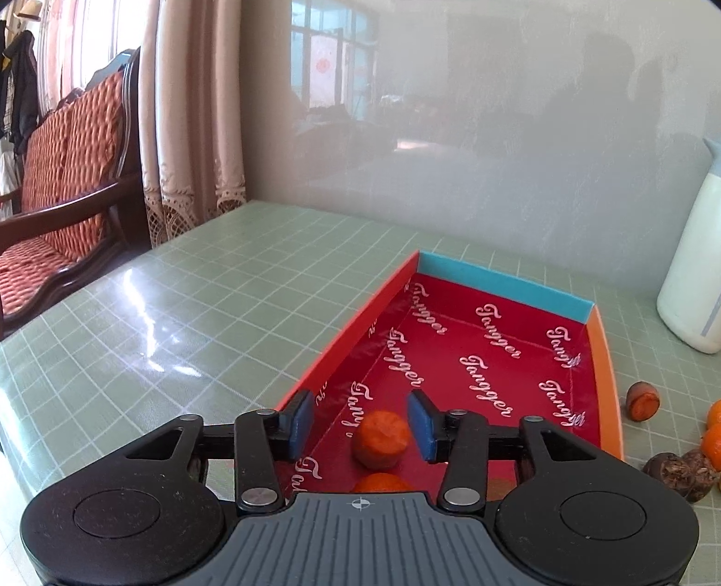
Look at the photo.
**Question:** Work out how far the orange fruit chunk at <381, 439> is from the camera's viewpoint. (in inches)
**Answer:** 6.8 inches

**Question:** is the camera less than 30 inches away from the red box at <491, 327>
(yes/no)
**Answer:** Yes

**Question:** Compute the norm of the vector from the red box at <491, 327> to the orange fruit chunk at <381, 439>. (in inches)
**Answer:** 6.7 inches

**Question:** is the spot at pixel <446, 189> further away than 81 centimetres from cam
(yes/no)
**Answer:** No

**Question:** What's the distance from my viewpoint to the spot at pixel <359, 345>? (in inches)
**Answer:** 8.8 inches

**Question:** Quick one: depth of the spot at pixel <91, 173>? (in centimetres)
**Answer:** 62.6 centimetres

